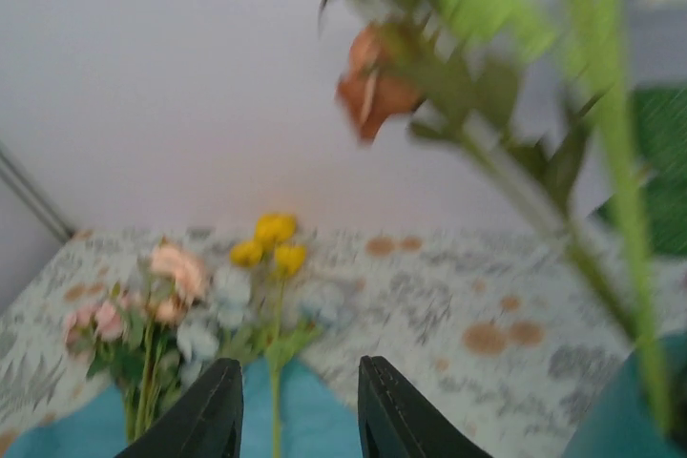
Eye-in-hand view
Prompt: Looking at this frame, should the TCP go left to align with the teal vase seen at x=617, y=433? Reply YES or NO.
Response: NO

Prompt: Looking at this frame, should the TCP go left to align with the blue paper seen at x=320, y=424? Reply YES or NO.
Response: NO

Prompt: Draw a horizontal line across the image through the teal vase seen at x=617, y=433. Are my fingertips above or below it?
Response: above

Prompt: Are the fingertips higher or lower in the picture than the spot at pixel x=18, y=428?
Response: higher

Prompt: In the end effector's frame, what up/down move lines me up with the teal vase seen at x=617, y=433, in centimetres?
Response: down 8.1 cm

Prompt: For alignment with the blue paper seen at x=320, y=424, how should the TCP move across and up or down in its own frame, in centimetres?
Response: right 1.4 cm / down 27.1 cm

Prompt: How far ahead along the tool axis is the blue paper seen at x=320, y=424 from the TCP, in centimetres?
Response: 21.1 cm

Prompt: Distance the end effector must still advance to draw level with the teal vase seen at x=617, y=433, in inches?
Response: 2.1 in

